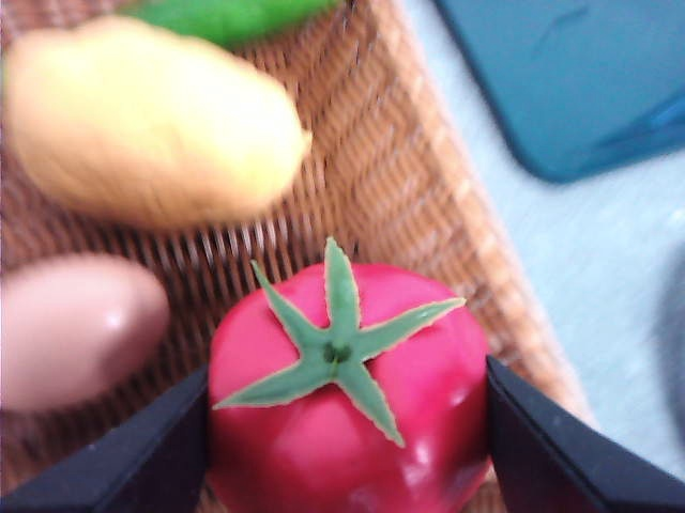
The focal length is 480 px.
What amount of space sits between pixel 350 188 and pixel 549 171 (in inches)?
4.26

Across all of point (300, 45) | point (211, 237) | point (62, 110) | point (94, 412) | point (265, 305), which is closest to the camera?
point (265, 305)

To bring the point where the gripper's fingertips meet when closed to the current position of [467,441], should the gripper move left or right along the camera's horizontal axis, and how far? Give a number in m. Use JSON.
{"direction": "right", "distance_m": 0.024}

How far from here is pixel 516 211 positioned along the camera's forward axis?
0.240 metres

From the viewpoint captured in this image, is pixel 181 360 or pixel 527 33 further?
pixel 527 33

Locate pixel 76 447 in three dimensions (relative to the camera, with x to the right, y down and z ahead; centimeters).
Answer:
(-9.2, 6.4, 16.4)

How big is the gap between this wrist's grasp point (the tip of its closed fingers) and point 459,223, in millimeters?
66

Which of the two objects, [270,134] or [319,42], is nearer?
[270,134]

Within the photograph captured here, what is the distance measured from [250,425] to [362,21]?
15.3 centimetres

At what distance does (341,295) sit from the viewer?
0.378ft

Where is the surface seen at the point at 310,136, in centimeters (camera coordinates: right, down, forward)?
(-1.8, -5.5, 22.1)

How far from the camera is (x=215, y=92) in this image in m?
0.152

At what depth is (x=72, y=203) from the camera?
159mm

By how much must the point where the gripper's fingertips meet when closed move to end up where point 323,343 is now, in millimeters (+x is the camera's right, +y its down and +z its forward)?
(-7, -11, -16)

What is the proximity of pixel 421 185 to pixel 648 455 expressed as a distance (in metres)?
0.154

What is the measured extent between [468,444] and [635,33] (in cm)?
29.7

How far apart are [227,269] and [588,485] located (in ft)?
0.493

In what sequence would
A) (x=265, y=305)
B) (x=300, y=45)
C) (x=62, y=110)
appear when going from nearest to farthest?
(x=265, y=305) → (x=62, y=110) → (x=300, y=45)

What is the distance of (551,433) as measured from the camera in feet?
0.278

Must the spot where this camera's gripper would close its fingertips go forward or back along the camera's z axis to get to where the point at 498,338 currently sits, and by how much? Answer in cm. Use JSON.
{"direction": "forward", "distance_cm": 3.1}

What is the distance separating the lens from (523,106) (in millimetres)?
258

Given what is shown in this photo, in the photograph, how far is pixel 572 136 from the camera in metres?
0.256

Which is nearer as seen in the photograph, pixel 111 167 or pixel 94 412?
pixel 111 167

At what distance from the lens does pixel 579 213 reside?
0.246 meters

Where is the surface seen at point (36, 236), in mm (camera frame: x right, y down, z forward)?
(-118, -8, 184)

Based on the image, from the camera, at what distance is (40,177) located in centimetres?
15.3

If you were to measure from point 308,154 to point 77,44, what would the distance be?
0.096 meters
